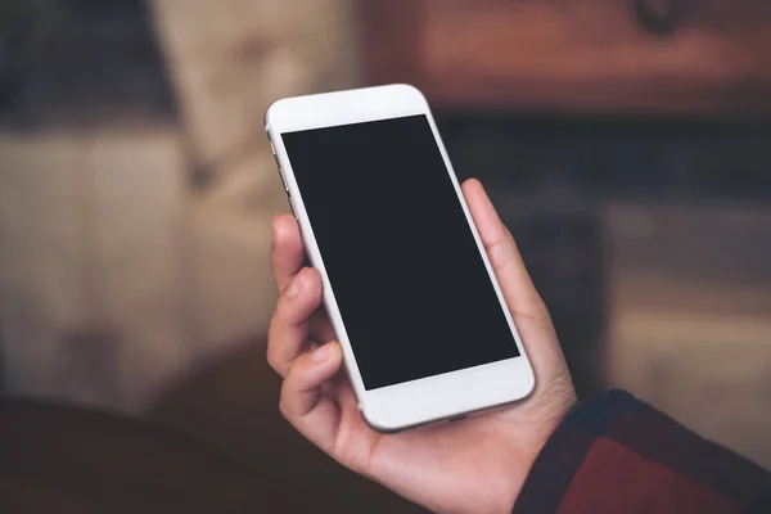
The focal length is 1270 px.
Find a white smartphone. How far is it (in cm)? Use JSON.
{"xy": [396, 257], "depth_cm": 52.7}
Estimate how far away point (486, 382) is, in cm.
51.5
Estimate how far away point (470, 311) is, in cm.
52.8
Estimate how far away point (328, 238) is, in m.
0.520
